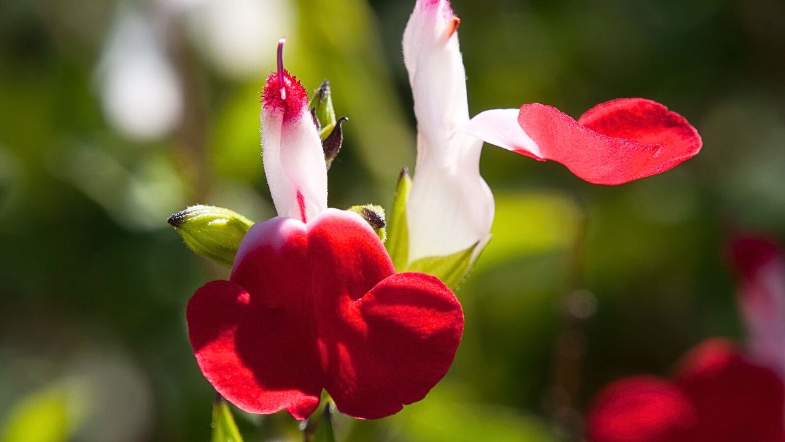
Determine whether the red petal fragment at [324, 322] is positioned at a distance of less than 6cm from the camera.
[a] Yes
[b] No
b
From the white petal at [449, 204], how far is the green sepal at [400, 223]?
0.4cm
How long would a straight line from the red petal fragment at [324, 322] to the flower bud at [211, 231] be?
1.0cm
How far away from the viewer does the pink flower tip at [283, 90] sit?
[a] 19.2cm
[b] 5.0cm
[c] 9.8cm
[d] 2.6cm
c
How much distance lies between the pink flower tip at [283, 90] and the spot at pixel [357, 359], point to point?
1.9cm
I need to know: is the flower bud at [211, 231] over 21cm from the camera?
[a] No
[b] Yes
a
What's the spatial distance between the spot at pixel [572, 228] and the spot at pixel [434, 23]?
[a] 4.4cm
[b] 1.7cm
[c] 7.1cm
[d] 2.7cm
a
